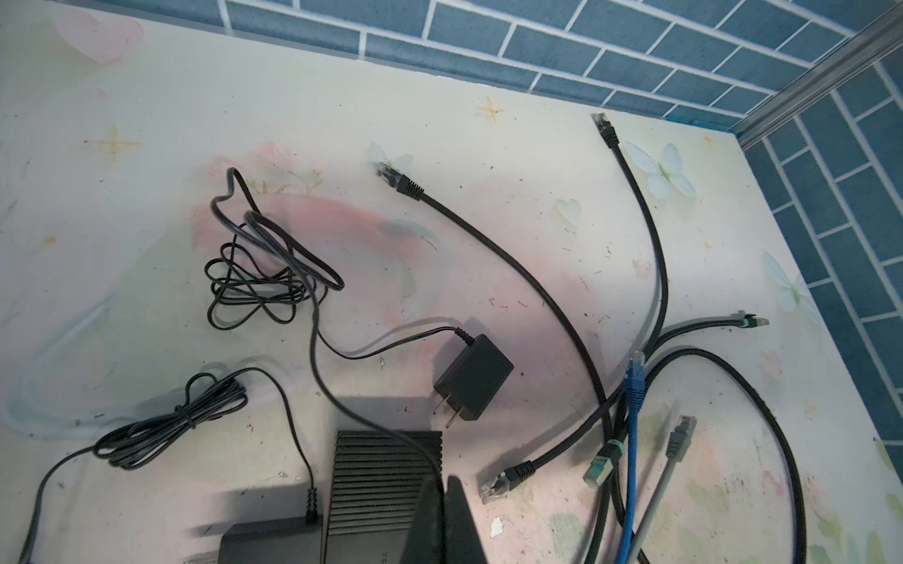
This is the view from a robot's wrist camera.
- What is the current distance between the fingertips and the power adapter?
- Distance is 13 cm.
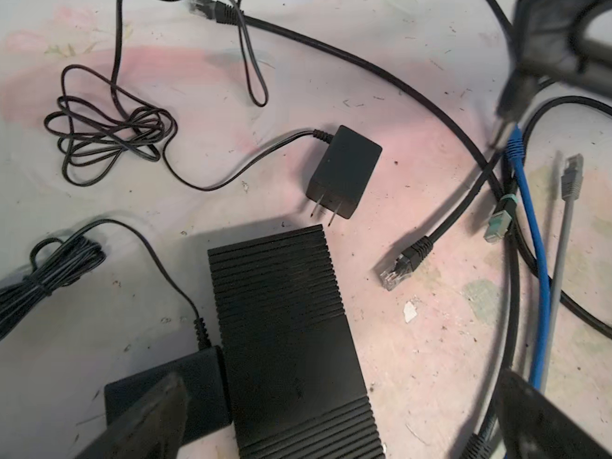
- What is the current distance between the fingertips and the power adapter @ column 339, row 181?
- Distance is 13 cm.
